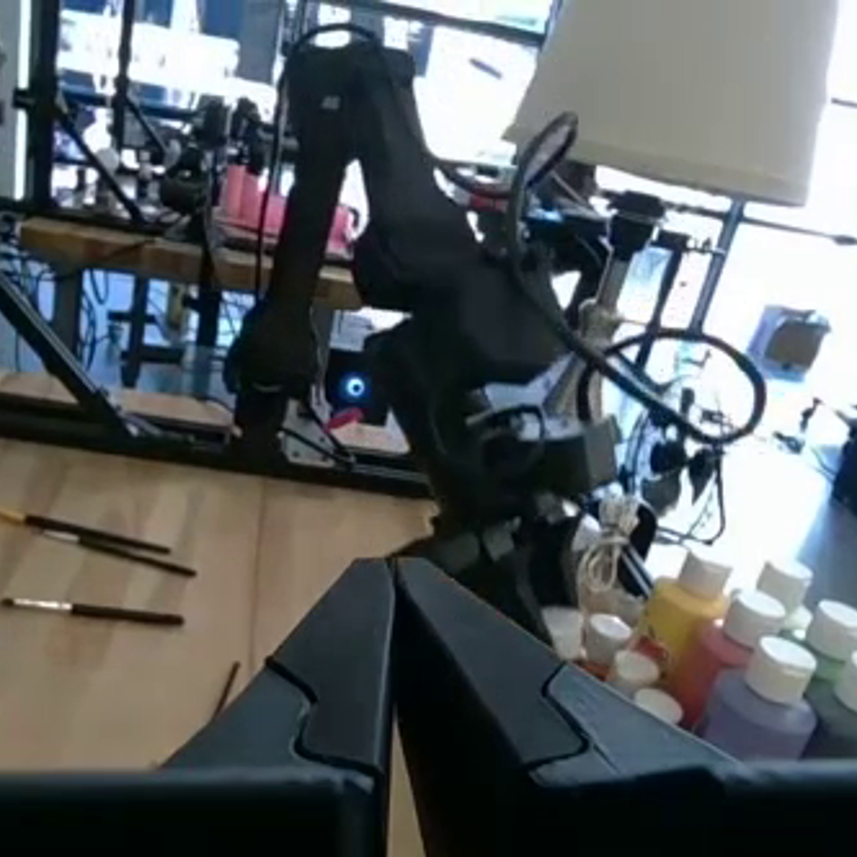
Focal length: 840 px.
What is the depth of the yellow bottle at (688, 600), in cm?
51.3
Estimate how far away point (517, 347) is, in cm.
43.4
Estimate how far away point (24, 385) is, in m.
0.936
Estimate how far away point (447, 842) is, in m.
0.079
